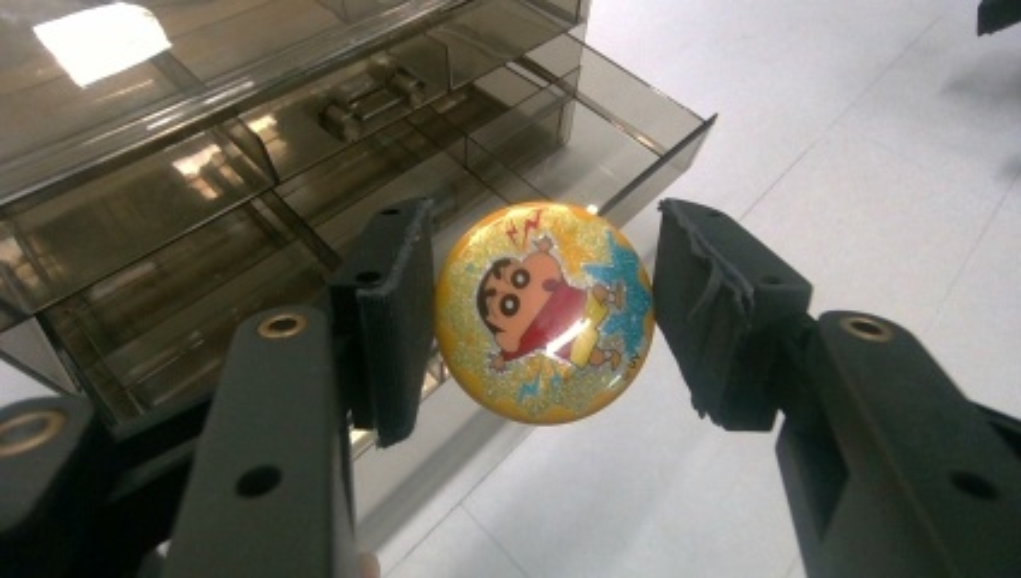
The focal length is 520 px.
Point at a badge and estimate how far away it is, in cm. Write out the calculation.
Pixel: (543, 290)
Endpoints: (545, 203), (545, 422)
Size in the image = 422 − 203 = 219 px
True size ≈ 4.3 cm
Distance from the camera = focal length × true size ÷ size in the image = 520 × 4.3 ÷ 219 = 10.2 cm
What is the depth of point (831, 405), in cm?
6.6
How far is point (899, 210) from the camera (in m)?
0.271
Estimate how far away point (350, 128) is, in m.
0.155
